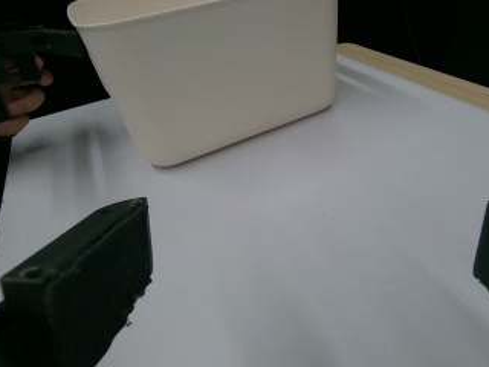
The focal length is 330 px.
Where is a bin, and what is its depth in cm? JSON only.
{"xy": [208, 69], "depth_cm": 30.7}
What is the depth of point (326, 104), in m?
0.405
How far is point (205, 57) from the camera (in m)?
0.299
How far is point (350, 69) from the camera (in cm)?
50.6
